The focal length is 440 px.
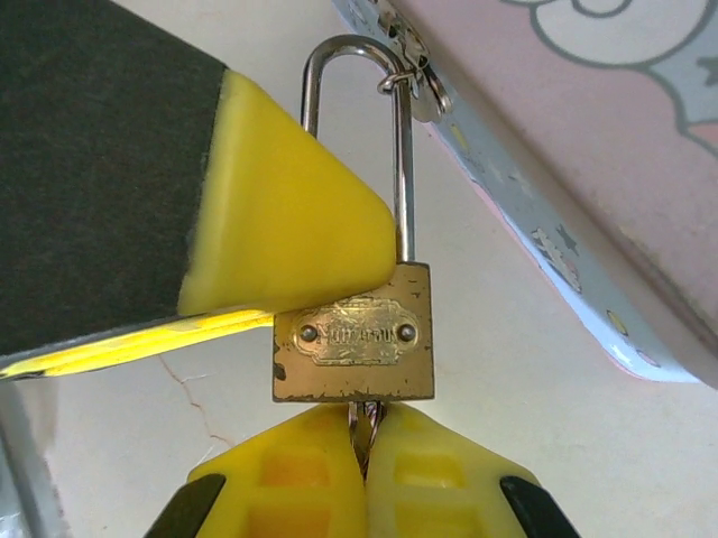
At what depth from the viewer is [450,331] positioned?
0.128 m

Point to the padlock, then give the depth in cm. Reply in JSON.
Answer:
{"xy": [353, 334], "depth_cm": 7.6}

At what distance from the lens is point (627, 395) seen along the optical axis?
0.110 meters

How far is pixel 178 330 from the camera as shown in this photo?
62mm

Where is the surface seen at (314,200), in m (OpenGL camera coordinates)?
(-0.006, 0.011, -0.067)

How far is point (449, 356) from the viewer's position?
0.416ft

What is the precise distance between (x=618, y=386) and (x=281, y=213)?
9.9 cm

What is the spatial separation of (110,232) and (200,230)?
11mm

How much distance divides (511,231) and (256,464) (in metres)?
0.096

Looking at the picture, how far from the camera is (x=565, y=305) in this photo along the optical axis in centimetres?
11.9

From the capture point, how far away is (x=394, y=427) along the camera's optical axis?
80mm

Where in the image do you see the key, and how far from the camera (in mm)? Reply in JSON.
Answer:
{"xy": [361, 428], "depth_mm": 79}

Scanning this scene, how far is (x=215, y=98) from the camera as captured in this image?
0.197 feet

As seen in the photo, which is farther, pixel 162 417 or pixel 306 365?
pixel 162 417

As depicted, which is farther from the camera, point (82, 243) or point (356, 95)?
point (356, 95)

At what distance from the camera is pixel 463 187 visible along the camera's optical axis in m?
0.136

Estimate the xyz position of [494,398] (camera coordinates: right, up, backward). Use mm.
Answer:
(38, -35, -120)

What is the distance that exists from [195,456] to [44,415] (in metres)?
0.077

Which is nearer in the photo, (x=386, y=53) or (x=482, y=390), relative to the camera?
(x=386, y=53)
